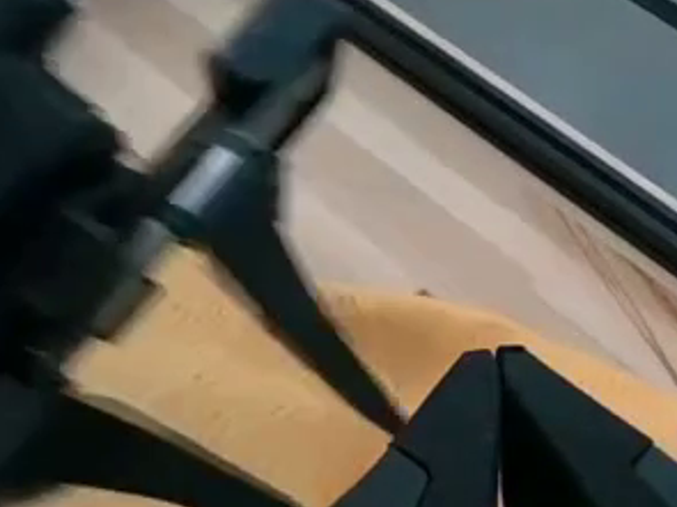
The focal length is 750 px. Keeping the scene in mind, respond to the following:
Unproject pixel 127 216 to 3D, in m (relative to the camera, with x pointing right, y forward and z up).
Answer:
(-0.048, 0.179, 0.008)

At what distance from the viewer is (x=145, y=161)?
1.327ft

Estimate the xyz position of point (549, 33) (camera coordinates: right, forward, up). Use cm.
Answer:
(43.4, 148.4, 45.2)

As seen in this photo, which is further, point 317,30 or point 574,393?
point 317,30

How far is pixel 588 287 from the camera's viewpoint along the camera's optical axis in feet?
1.218

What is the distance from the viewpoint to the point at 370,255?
37.9 cm

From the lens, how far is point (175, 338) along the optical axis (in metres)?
0.355

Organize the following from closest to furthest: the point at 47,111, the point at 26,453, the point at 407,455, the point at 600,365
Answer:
the point at 407,455 → the point at 47,111 → the point at 26,453 → the point at 600,365

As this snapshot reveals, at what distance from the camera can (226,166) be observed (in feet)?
0.595

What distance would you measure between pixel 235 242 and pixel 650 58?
149.3 cm

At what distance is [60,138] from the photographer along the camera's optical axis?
0.133 metres

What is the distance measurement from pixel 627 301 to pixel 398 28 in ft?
0.691

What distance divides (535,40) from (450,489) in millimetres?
1534

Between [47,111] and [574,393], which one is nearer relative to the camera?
[574,393]

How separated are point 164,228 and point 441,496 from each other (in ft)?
0.436

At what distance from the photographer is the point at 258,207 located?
0.605ft

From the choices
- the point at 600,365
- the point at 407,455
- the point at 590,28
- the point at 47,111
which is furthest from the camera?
the point at 590,28

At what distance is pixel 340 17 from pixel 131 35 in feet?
0.978

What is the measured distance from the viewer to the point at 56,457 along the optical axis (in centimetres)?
16.9

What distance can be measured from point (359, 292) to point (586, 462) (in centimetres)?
29.7

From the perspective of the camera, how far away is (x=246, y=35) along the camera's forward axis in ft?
0.607

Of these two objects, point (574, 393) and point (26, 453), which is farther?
point (26, 453)

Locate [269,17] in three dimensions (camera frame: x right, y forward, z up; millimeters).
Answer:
(-16, 187, 58)
